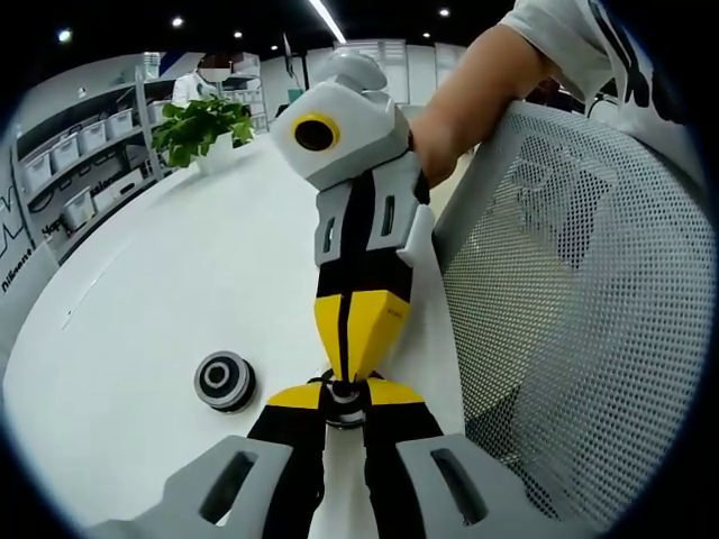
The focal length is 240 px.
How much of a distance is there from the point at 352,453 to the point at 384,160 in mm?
174

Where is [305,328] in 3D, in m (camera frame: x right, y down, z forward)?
(-0.037, 0.043, 0.178)

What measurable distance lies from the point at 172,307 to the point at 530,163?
376 millimetres

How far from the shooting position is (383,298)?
0.356ft

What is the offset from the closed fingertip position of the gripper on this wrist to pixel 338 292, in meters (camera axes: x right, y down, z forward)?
(-0.011, -0.048, 0.014)

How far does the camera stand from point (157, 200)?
55.6 centimetres

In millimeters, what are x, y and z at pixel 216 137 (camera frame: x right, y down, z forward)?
(-431, -428, 574)

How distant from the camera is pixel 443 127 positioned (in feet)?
0.576

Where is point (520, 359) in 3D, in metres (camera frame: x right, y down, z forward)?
(0.117, 0.060, 0.127)

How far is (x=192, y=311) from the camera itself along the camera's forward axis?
19.4cm

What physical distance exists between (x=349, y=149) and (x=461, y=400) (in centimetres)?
16.9

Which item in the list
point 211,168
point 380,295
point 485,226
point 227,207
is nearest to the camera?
point 380,295

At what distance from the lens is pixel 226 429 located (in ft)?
0.372

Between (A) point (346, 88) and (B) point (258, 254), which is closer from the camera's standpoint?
(A) point (346, 88)

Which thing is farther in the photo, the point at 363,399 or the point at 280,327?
the point at 280,327

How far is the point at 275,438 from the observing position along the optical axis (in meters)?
0.061

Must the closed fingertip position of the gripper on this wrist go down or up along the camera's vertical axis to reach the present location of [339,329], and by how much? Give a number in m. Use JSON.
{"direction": "up", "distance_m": 0.029}

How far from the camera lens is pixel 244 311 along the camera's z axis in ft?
0.633

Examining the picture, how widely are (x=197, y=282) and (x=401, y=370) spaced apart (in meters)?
0.229

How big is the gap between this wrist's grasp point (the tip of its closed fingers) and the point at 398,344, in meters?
0.057

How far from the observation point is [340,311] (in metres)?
0.123

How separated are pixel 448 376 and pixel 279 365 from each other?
0.381ft

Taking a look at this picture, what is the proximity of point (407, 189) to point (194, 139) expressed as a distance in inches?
29.88

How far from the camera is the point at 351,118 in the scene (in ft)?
0.363

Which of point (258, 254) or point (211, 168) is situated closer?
point (258, 254)

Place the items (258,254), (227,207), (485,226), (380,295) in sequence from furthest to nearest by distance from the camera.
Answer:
1. (227,207)
2. (258,254)
3. (485,226)
4. (380,295)

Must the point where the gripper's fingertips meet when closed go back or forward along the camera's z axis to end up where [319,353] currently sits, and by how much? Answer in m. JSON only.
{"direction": "forward", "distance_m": 0.044}
